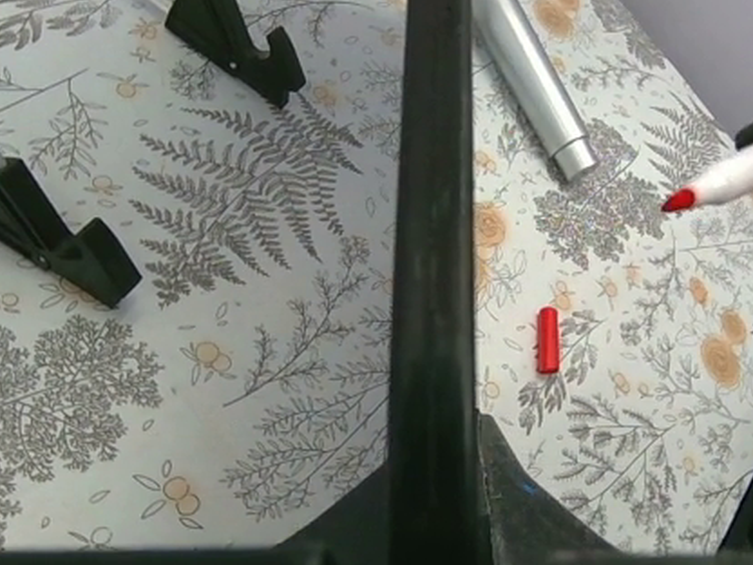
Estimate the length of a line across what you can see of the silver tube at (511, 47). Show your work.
True size ~ 3.4 cm
Edge pixels: (491, 58), (536, 35)
Size in the image = sqrt((536 - 491)**2 + (58 - 35)**2) = 51 px
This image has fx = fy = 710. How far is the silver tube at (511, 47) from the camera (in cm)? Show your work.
Distance from the camera = focal length * true size / size in the image = 710 * 3.4 / 51 = 47.3 cm
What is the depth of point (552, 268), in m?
0.450
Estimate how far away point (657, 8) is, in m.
0.667
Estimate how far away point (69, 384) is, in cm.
27.5
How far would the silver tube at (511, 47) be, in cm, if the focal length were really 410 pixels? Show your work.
Distance from the camera = focal length * true size / size in the image = 410 * 3.4 / 51 = 27.3 cm
